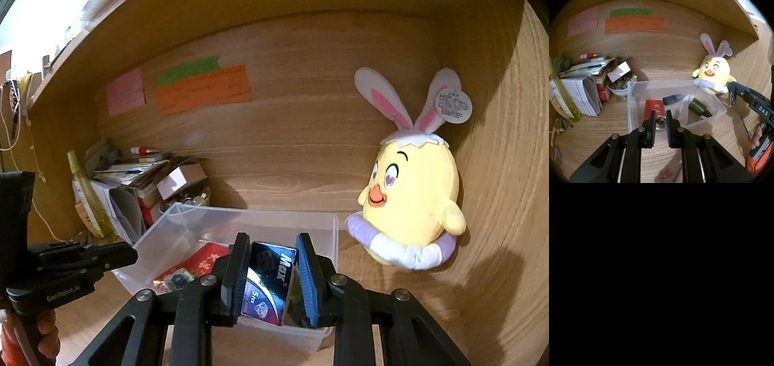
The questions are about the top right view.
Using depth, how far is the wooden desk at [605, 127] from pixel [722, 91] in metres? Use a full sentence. The actual distance between the wooden desk at [605, 127] and pixel [722, 91] is close to 0.420 m.
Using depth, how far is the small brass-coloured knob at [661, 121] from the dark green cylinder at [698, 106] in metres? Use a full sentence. The actual distance between the small brass-coloured knob at [661, 121] and the dark green cylinder at [698, 106] is close to 0.168 m.
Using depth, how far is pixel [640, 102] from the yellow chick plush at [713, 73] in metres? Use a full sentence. The actual distance between pixel [640, 102] and the yellow chick plush at [713, 73] is close to 0.299 m.
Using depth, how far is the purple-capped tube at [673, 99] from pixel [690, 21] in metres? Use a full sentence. The actual distance between the purple-capped tube at [673, 99] and pixel [690, 21] is close to 0.315 m.
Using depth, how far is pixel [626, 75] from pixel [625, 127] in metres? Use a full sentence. The actual distance between pixel [626, 75] and pixel [625, 127] is close to 0.171 m.
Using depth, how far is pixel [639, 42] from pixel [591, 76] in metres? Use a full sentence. The actual distance between pixel [639, 42] and pixel [591, 76] is close to 0.197 m.
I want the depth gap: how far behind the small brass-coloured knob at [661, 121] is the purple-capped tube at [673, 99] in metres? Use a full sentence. The extra depth of the purple-capped tube at [673, 99] over the small brass-coloured knob at [661, 121] is 0.153 m.
